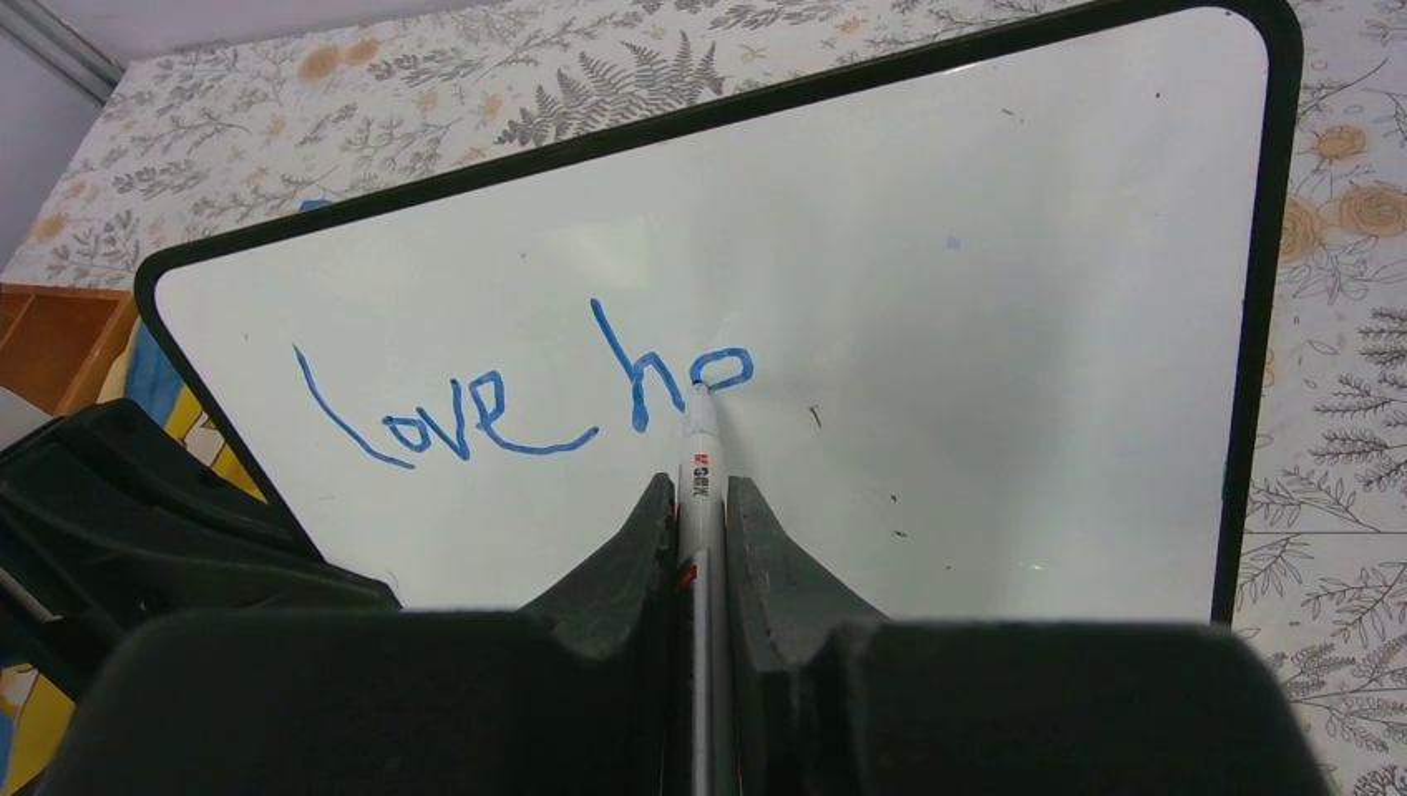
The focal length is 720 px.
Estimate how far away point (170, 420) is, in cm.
41.6
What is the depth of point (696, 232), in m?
0.175
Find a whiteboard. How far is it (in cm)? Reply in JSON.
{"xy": [949, 241], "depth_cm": 16.7}
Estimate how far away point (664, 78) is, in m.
0.457
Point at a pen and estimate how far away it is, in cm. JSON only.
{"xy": [701, 747], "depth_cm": 9.2}
